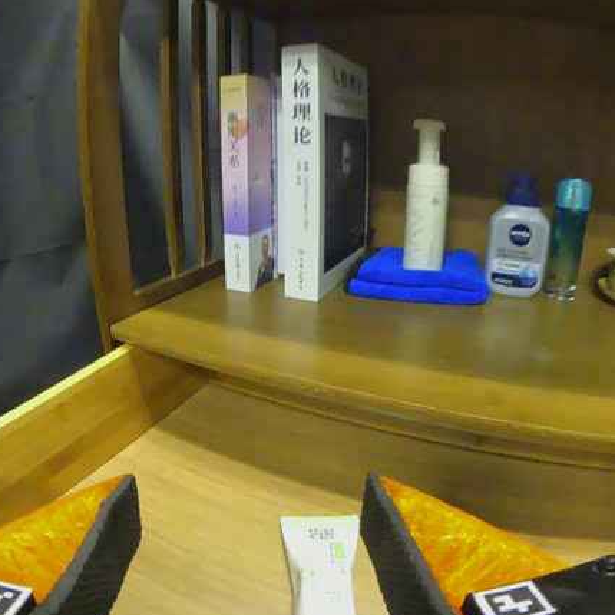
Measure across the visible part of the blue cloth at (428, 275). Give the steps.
True span ~ 12.4 cm
Edge pixels: (356, 273), (484, 278)
Apparent span = sqrt((484 - 356)**2 + (278 - 273)**2) = 128 px
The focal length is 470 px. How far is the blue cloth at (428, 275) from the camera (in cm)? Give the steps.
Depth = focal length * true span / apparent span = 470 * 12.4 / 128 = 45.5 cm
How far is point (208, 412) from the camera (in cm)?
44.6
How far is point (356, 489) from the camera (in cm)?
33.3
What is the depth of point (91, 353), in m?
0.997
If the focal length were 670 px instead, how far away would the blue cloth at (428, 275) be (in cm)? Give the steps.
Depth = focal length * true span / apparent span = 670 * 12.4 / 128 = 64.9 cm
